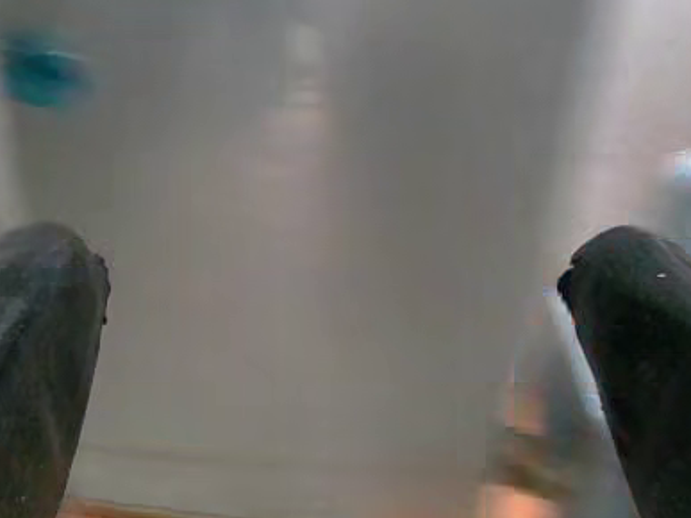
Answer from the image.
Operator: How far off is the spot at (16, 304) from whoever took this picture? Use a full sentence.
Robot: The spot at (16, 304) has a depth from the camera of 7.1 centimetres.
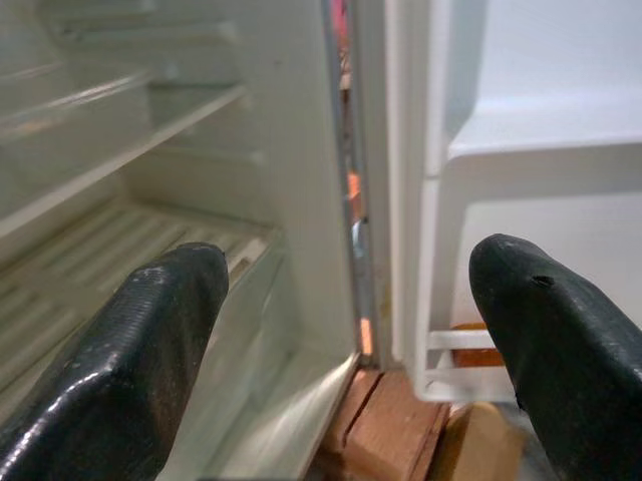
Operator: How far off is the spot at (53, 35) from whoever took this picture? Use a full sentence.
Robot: The spot at (53, 35) has a depth from the camera of 45.2 centimetres.
